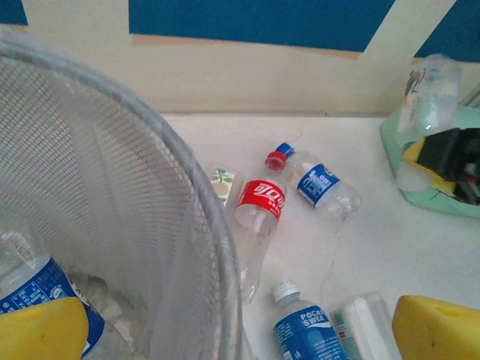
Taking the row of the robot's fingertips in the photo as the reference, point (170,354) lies below it.
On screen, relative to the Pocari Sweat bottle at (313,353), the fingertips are higher.
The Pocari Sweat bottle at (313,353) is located 281 mm from the end effector's fingertips.
